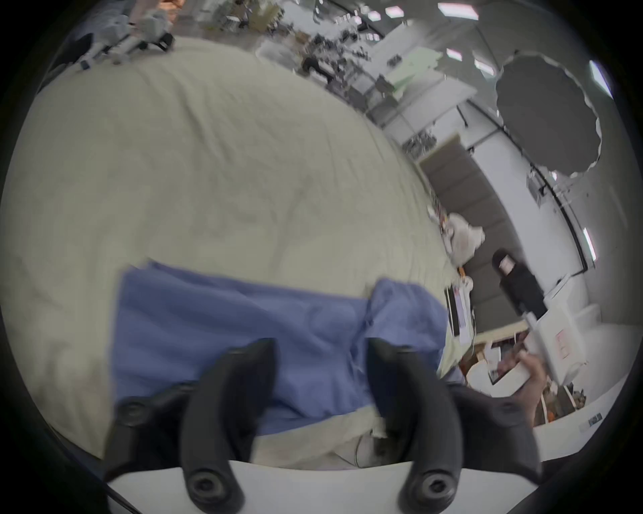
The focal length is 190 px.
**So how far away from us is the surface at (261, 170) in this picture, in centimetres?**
23.7 cm, roughly.

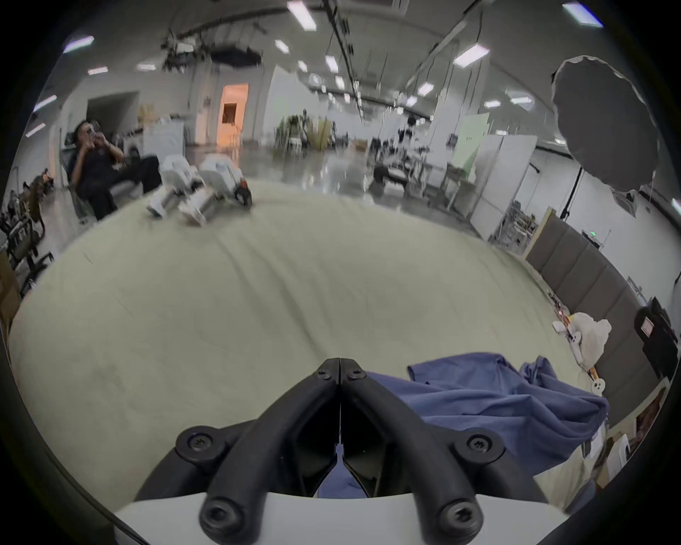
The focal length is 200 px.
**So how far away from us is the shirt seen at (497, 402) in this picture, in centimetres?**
19.5 cm, roughly.

